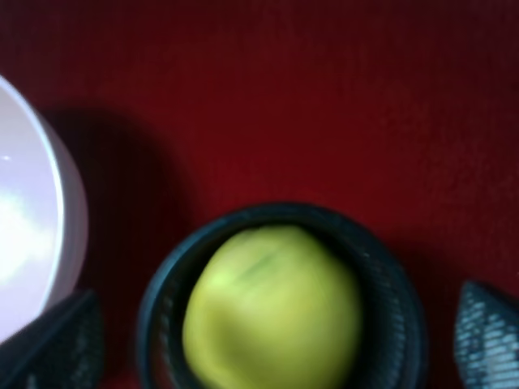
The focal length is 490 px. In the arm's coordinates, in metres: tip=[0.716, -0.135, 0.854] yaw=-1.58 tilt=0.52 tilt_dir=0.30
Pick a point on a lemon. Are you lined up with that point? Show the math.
Lemon: at (272, 317)
Where the gripper would land: (290, 307)
Error right in the picture: about -0.005 m
Error up in the picture: about -0.003 m
Picture right, in the arm's axes = (cos(yaw), sin(yaw)) = (cos(-1.58), sin(-1.58)) = (-0.009, -1.000)
Picture up, in the arm's axes = (-sin(yaw), cos(yaw)) = (1.000, -0.009)
Move = error right * picture right + error up * picture up = -0.005 * (-0.009, -1.000) + (-0.003) * (1.000, -0.009) = (-0.003, 0.005) m
New position = tip + move = (0.716, -0.135) + (-0.003, 0.005) = (0.713, -0.130) m
Distance to move = sqrt((-0.003)^2 + 0.005^2) = 0.006 m
Lined up (within 0.02 m)? 0.006 < 0.02, so yes
